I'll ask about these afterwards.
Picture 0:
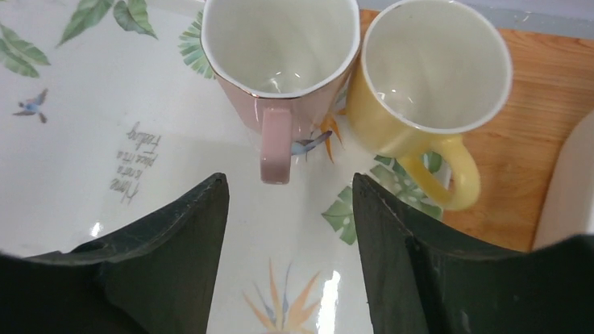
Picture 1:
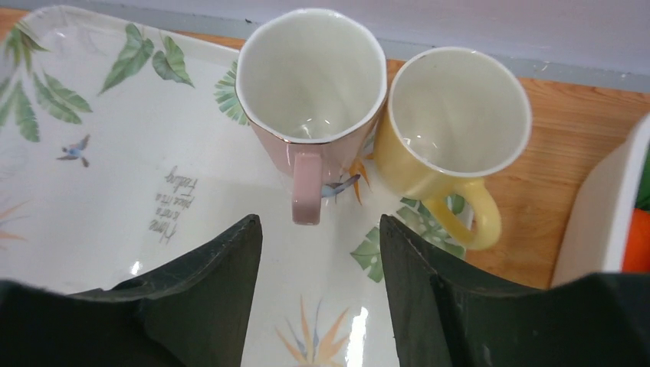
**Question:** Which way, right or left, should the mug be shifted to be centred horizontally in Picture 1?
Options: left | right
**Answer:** left

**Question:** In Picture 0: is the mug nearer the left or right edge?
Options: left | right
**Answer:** right

